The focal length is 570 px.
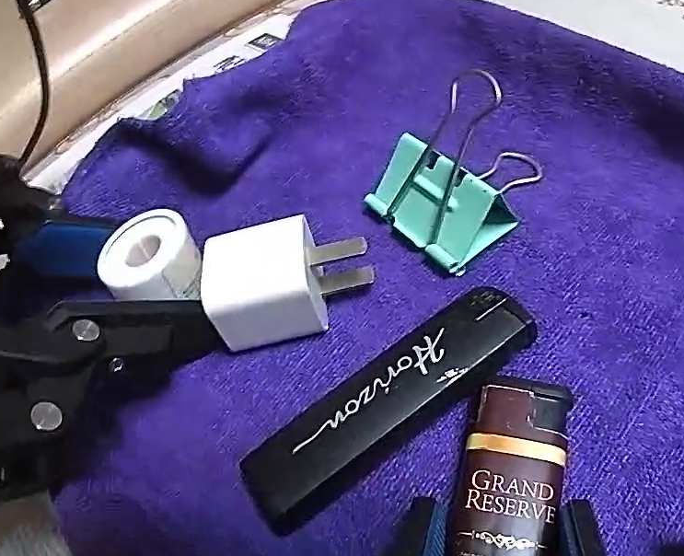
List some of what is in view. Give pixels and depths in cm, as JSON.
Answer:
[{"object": "black lighter", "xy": [388, 396], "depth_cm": 12.9}, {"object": "Grand Reserve lighter", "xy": [513, 529], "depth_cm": 10.4}]

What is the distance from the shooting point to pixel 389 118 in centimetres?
20.9

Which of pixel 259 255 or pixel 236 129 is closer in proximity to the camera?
pixel 259 255

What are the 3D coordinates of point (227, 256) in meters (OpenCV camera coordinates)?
(-0.030, -0.006, 0.148)

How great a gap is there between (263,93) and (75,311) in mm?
110

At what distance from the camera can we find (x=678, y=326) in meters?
0.133

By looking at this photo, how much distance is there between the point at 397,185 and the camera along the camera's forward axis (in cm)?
17.3

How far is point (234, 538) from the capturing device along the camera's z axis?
0.415 ft

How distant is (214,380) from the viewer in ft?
0.516

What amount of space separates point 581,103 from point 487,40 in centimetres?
4.4

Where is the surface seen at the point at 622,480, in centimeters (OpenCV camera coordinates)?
(6.4, 4.6, 11.3)

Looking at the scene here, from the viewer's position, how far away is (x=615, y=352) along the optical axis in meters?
0.133

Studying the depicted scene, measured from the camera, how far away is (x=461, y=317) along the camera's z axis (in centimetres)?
13.7

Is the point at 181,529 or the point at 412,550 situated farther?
the point at 181,529

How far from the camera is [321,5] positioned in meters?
0.233

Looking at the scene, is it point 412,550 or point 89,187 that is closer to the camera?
point 412,550

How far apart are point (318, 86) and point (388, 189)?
0.064m

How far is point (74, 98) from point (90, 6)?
7.0cm
